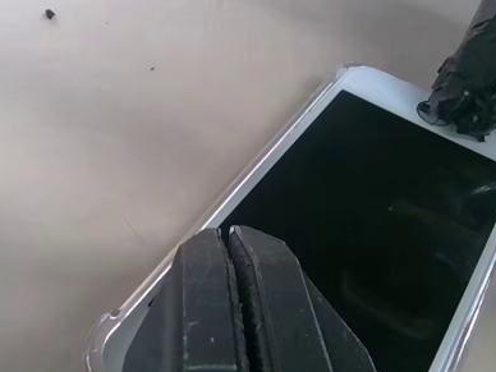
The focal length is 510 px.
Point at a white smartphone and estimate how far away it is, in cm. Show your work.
Position in the image: (391, 206)
Opposite edges: (287, 123), (479, 307)
Size in the image = sqrt((479 - 287)**2 + (307 - 123)**2) = 266 px
Physical size ~ 6.5 cm
Distance = focal length * physical size / size in the image = 510 * 6.5 / 266 = 12.5 cm
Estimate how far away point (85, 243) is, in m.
0.11
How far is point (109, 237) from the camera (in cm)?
11.3
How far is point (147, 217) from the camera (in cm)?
11.8
